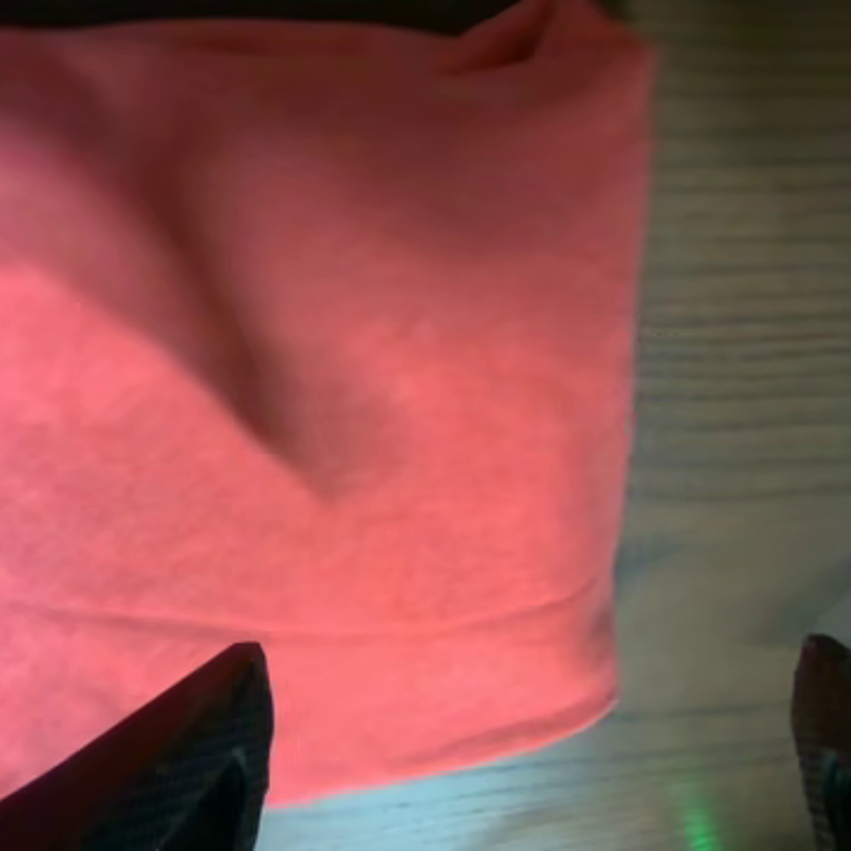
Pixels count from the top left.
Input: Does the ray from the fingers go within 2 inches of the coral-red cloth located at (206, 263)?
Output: No.
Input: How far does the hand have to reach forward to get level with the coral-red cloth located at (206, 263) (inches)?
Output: 1.3 inches.
